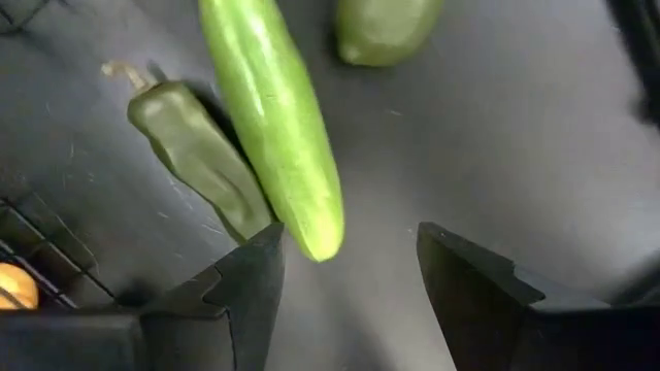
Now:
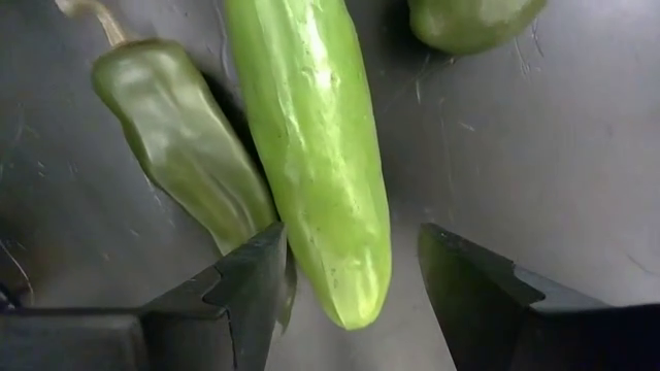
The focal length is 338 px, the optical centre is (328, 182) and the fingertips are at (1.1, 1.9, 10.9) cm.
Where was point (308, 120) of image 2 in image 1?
[276, 127]
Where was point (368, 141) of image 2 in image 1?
[319, 136]
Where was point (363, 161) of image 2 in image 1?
[315, 150]
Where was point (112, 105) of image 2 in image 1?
[144, 131]
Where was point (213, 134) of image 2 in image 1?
[214, 143]
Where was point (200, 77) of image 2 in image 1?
[200, 106]
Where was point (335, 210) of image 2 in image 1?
[299, 184]
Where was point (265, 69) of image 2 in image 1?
[243, 98]
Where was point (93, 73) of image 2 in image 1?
[128, 111]
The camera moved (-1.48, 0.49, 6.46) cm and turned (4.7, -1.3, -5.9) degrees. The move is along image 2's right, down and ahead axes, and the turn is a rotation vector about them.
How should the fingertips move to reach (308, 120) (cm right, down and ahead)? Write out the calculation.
In image 1: (276, 127)
Lens distortion: small
With the camera's turn undone = (276, 127) rotated by (-4.7, 1.3, 5.9) degrees = (289, 151)
Parallax in y = 151 - 120 = 31 px
Pixels from centre = 151 - 182 = -31 px
Depth = (focal length * move down - pixels from centre * move ahead) / parallax = (338 * 0.49 - (-31) * 6.46) / 31 = (165.62 - (-200.26)) / 31 = 365.88 / 31 = 11.8 cm
Right of the camera = (x - centre x) * depth / focal length = (308 - 328) * 11.8 / 338 = -0.7 cm
Down from the camera = (y - centre y) * depth / focal length = (120 - 182) * 11.8 / 338 = -2.2 cm
From the fingertips = (right, down, depth) - fingertips = (-0.7, -2.2, 11.8) - (1.1, 1.9, 10.9) = (-1.8, -4.1, 0.9) cm
Between the fingers? no
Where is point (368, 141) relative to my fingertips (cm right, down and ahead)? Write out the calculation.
In image 1: (319, 136)
Lens distortion: small
With the camera's turn undone = (319, 136) rotated by (-4.7, 1.3, 5.9) degrees = (330, 164)
Parallax in x = 330 - 368 = -38 px
Pixels from centre = 330 - 328 = 2 px
Depth = (focal length * move right - pixels from centre * move ahead) / parallax = (338 * (-1.48) - 2 * 6.46) / (-38) = (-500.24 - 12.92) / (-38) = -513.16 / (-38) = 13.5 cm
Right of the camera = (x - centre x) * depth / focal length = (368 - 328) * 13.5 / 338 = 1.6 cm
Down from the camera = (y - centre y) * depth / focal length = (141 - 182) * 13.5 / 338 = -1.6 cm
From the fingertips = (right, down, depth) - fingertips = (1.6, -1.6, 13.5) - (1.1, 1.9, 10.9) = (0.5, -3.5, 2.6) cm
Between the fingers? no
